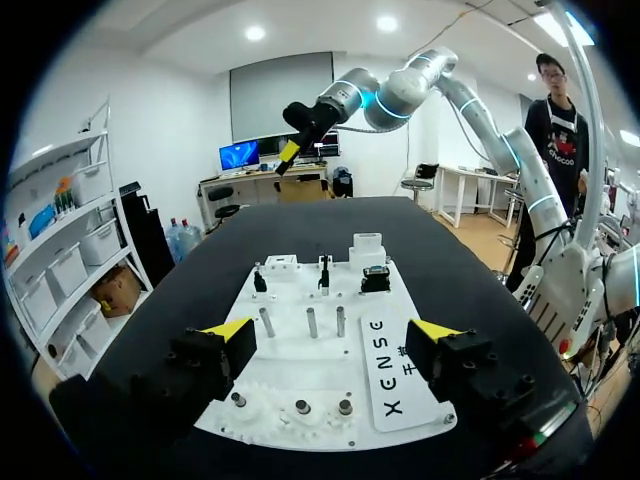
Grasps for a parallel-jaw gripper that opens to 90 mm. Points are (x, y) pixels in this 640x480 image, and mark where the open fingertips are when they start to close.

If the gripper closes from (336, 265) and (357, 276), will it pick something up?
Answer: No

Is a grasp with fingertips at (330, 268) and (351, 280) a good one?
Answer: No

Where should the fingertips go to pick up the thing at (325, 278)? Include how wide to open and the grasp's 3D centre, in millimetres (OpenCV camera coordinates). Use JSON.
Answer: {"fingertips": [[314, 283], [341, 286]], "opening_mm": 40, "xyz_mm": [-2, 58, 298]}

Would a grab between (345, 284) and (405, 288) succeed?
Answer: Yes

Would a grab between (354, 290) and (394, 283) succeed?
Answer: Yes

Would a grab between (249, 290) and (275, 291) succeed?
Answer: Yes

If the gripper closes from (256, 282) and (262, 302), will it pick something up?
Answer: Yes

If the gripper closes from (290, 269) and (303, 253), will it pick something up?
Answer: No

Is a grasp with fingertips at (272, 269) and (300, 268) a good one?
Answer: No

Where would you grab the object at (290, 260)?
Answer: [[261, 269], [306, 268]]

